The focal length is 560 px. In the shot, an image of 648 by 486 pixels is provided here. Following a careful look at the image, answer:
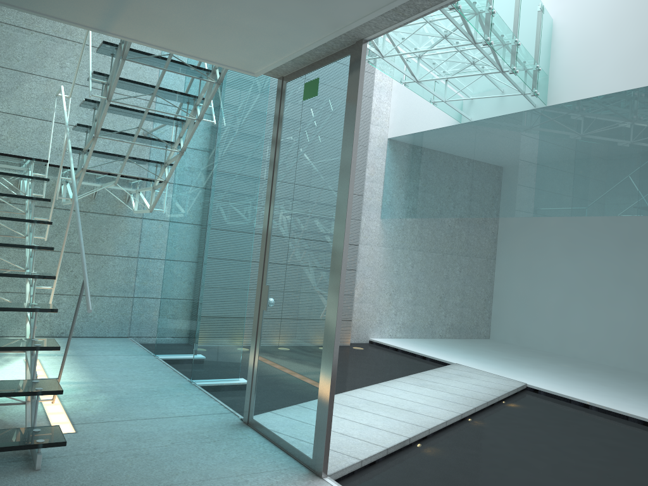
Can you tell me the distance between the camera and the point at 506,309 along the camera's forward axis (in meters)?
8.33

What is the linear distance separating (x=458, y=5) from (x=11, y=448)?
340cm

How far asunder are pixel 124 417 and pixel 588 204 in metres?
4.08

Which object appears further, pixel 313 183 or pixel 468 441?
pixel 468 441

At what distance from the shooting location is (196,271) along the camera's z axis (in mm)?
4225

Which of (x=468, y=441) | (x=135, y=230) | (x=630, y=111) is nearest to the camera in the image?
(x=468, y=441)

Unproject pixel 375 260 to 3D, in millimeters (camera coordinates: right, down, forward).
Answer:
(677, 483, 7359)

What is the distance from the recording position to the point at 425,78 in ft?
18.2

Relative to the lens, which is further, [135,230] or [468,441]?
[135,230]

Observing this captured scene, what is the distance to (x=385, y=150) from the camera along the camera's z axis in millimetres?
7447

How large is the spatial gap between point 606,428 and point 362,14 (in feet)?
11.6

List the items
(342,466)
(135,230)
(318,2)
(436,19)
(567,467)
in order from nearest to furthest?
(318,2), (342,466), (567,467), (436,19), (135,230)

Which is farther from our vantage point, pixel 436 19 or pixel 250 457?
pixel 436 19

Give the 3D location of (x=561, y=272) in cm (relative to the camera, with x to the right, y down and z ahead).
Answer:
(324, 67, 764)

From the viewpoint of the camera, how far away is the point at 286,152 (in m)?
3.20

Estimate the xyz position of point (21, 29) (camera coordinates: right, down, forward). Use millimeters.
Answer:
(-2774, -1782, 5148)

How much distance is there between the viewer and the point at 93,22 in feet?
8.75

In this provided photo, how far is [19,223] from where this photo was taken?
5141 mm

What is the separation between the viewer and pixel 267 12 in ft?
7.77

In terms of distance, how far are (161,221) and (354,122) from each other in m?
3.03

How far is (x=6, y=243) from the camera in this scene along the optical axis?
3332 mm

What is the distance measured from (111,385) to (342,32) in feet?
9.15

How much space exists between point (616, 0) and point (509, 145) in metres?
1.57
